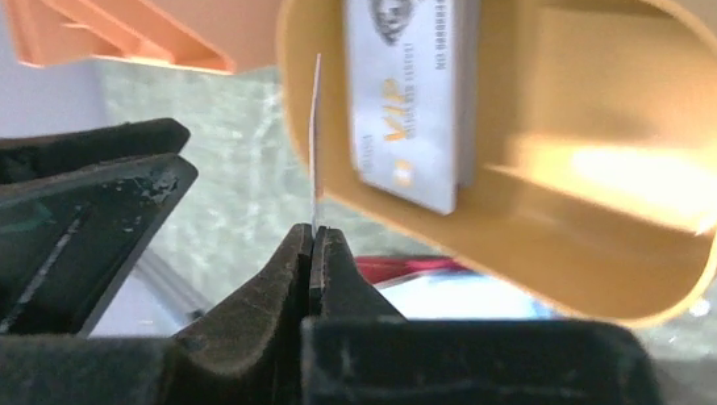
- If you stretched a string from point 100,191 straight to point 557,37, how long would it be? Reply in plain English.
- Just about 16.6cm.
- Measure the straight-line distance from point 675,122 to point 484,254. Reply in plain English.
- I'd say 7.6cm.
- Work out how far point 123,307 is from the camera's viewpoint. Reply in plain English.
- Depth: 77.2cm.
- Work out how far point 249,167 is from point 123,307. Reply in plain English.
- Approximately 45.6cm.
